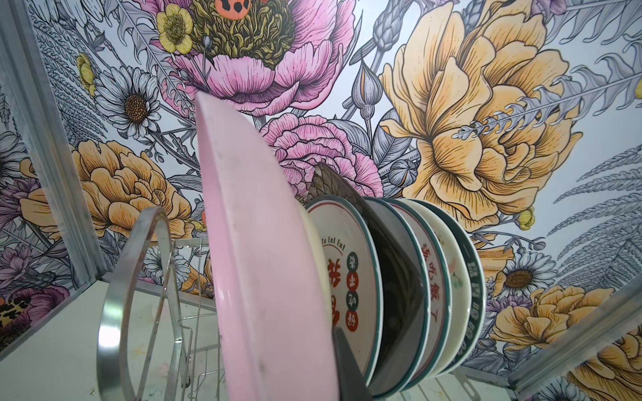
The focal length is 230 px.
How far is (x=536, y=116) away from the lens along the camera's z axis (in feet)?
1.152

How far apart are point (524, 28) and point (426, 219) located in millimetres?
303

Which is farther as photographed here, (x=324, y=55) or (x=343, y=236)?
(x=324, y=55)

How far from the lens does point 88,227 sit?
54.3 centimetres

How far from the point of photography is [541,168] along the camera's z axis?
384 millimetres

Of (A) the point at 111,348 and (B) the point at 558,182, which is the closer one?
(A) the point at 111,348

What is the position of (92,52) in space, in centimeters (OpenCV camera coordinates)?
(-36.8, -25.0, 37.4)

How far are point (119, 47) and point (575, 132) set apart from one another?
742 mm

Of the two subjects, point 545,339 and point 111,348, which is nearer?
point 111,348

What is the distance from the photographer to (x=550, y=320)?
1.748ft

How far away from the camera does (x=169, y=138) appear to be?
430 millimetres

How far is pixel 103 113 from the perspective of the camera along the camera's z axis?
1.378 feet

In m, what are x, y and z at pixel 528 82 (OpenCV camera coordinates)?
(0.317, -0.181, 0.334)

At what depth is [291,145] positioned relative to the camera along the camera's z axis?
41.3cm

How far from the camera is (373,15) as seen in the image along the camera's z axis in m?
0.319

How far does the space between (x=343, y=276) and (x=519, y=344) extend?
2.184ft

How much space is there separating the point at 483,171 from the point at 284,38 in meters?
0.392

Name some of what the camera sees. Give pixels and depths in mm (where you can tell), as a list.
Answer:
- dish rack [111, 312]: 141 mm
- cream plate [310, 226]
- pink plate [264, 260]
- dark square plate [400, 277]: 159 mm
